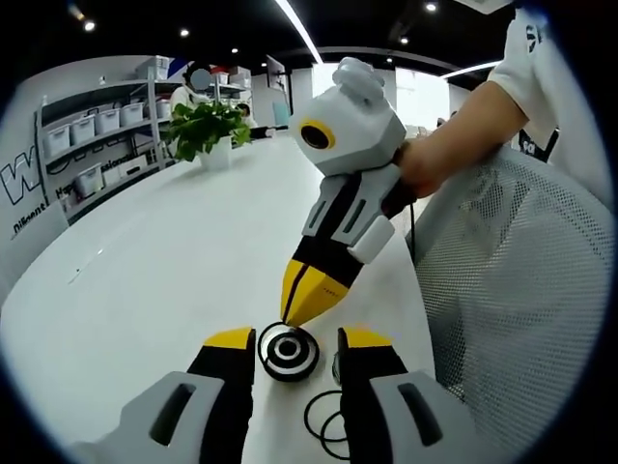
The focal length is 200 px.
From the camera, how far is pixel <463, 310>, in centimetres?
Pixel <463, 310> sits about 15.5 cm away.
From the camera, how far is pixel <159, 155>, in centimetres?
The camera is 191.4 cm from pixel <159, 155>.
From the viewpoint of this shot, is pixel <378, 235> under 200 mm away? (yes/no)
yes
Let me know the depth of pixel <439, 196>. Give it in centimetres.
It's about 24.4 cm away.
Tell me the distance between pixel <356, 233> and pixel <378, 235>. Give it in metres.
It's about 0.014 m.
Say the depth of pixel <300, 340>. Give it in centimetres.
Pixel <300, 340> sits about 14.1 cm away.
